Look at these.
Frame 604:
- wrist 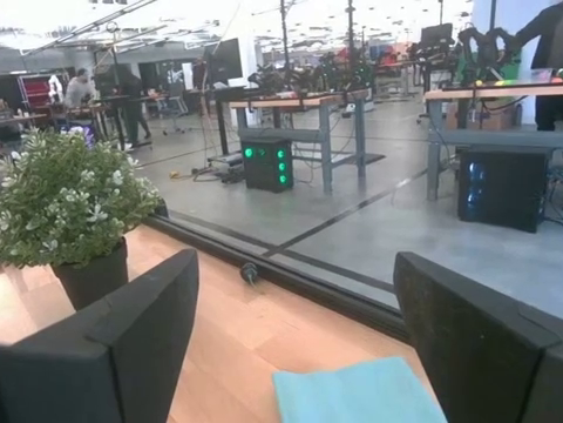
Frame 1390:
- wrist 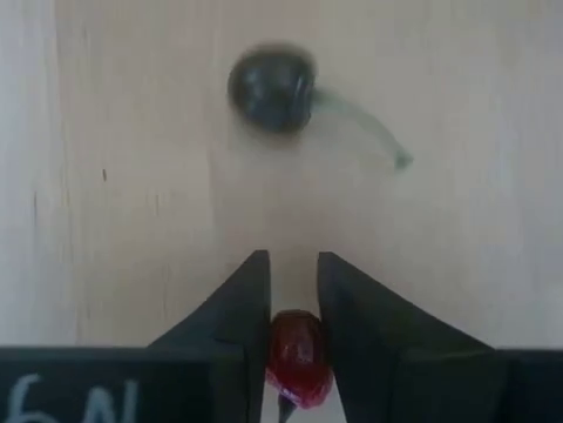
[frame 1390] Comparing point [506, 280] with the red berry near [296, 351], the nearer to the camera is the red berry near [296, 351].
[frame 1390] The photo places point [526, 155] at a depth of 0.12 m.
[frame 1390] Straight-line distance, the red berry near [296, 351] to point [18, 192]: 0.10 m.
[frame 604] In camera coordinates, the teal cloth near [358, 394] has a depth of 0.29 m.
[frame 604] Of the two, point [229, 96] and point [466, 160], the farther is point [229, 96].
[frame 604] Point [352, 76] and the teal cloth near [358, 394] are 3.18 m apart.
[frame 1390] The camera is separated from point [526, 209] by 0.12 m.
